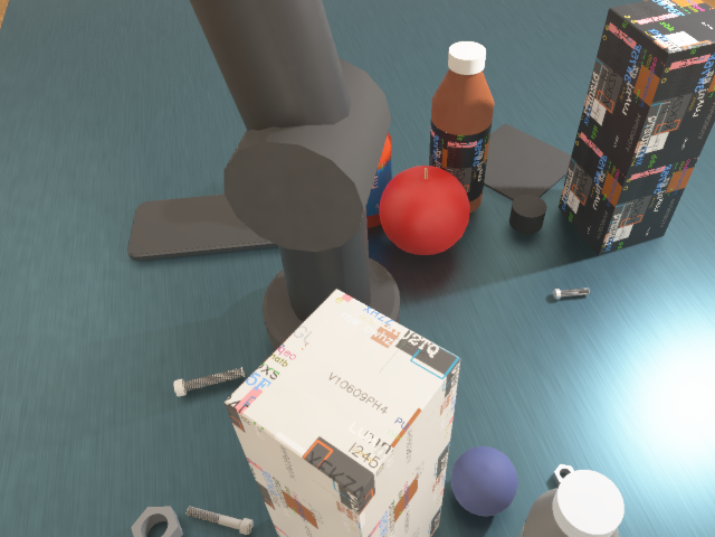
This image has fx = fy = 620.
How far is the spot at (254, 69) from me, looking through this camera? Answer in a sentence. The distance between the lens and the spot at (254, 69) is 315 mm.
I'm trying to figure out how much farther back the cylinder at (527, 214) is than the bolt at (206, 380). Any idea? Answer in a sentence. The distance from the camera to the cylinder at (527, 214) exceeds that to the bolt at (206, 380) by 87 mm.
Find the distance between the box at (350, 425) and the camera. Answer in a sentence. From where the picture was taken, the box at (350, 425) is about 241 mm away.
